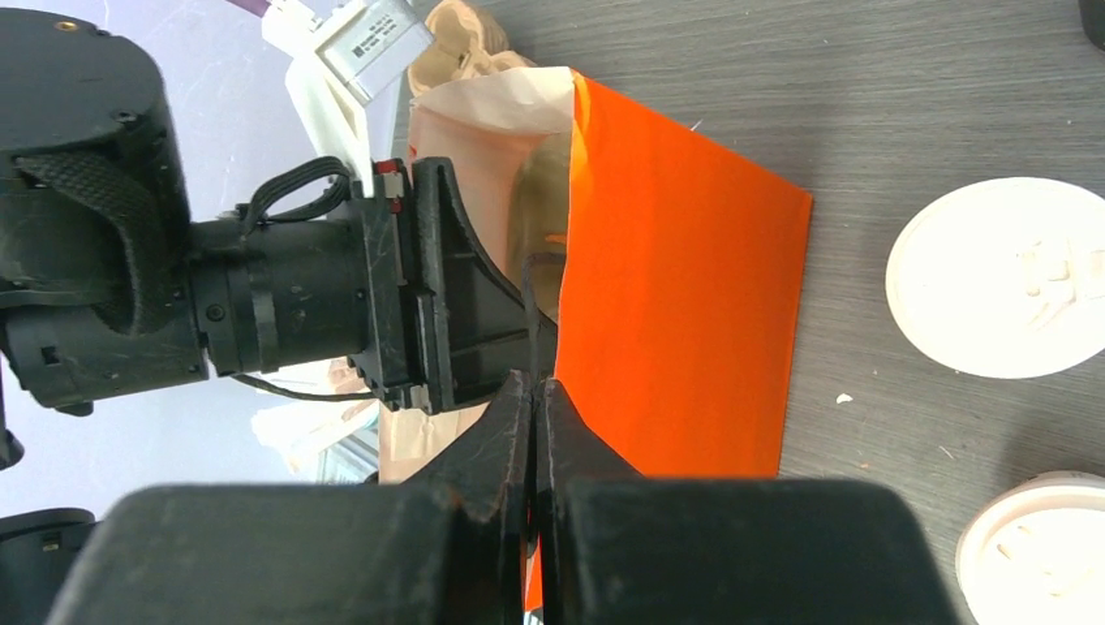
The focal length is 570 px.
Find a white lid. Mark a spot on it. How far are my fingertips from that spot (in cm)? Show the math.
Where the fingertips would meet: at (534, 388), depth ≈ 14.9 cm
White lid: at (996, 267), depth ≈ 24.6 cm
Ahead = object depth - fingertip depth = 24.6 - 14.9 = 9.7 cm
Right of the fingertips ≈ 20.2 cm
Down from the fingertips ≈ -4.1 cm
Total distance = √(ahead² + right² + down²) = √(9.7² + 20.2² + (-4.1)²) = 22.8 cm
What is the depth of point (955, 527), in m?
0.347
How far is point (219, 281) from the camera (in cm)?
18.7
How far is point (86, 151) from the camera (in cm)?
12.7
